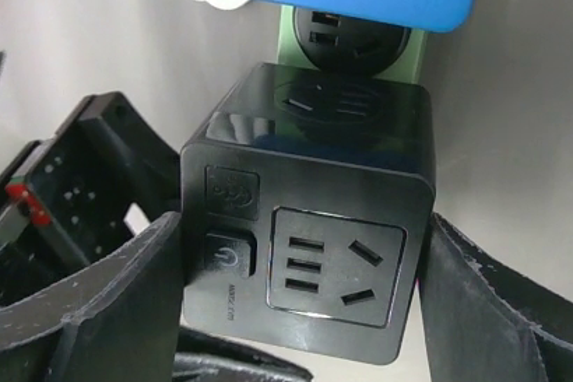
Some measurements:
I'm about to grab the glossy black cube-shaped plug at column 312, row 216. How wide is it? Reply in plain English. The real width of the glossy black cube-shaped plug at column 312, row 216 is roughly 5.4 centimetres.
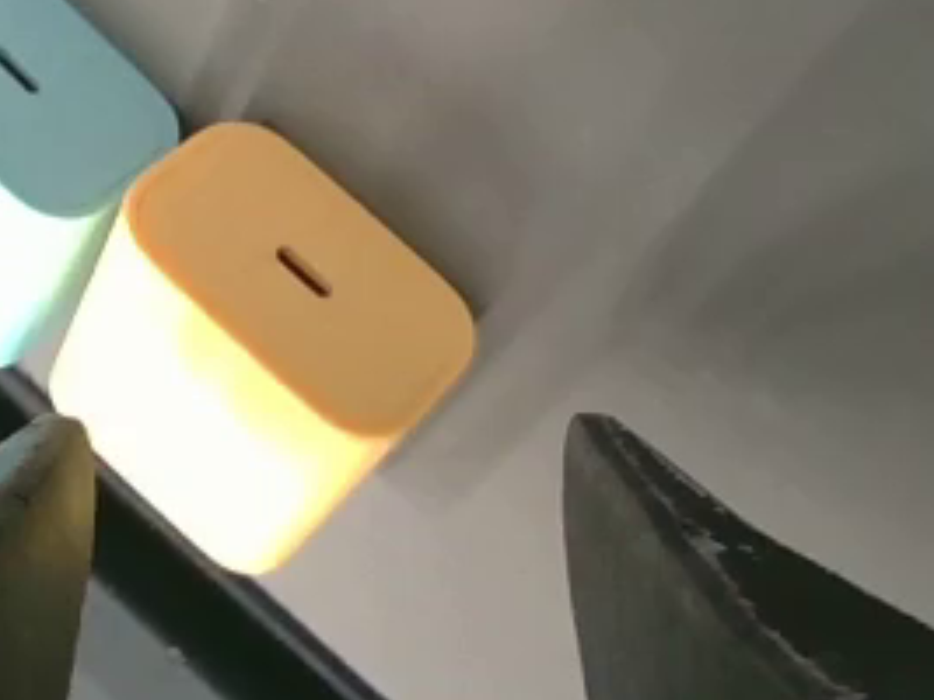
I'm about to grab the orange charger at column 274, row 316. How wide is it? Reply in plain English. The real width of the orange charger at column 274, row 316 is roughly 4.1 centimetres.
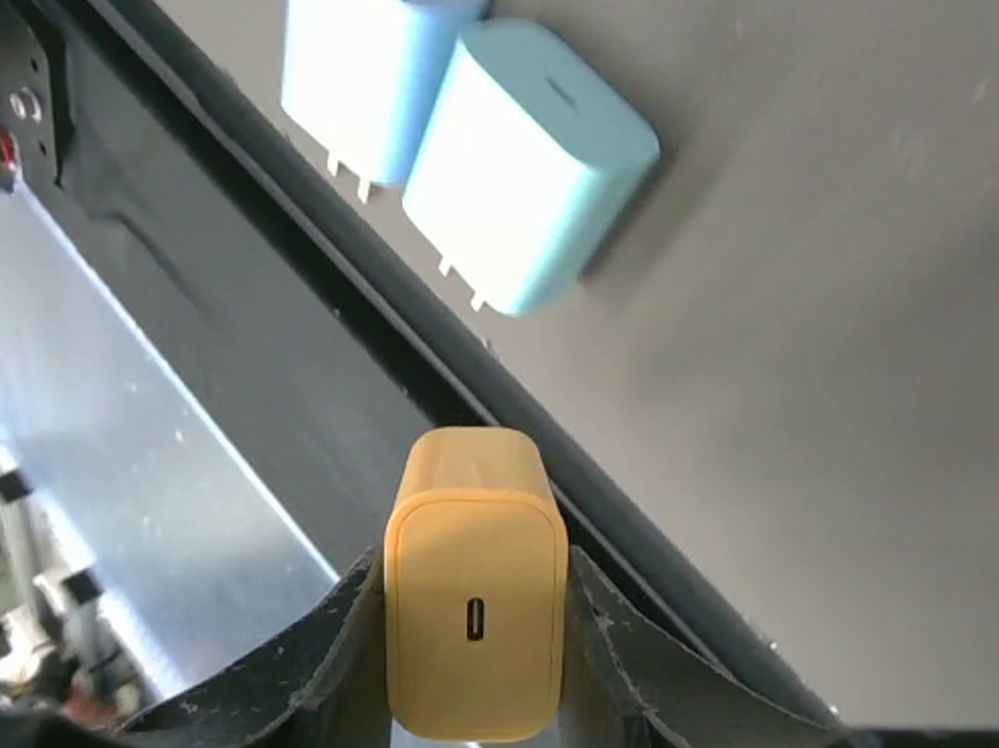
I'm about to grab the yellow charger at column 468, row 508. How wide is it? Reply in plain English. The real width of the yellow charger at column 468, row 508 is roughly 2.7 centimetres.
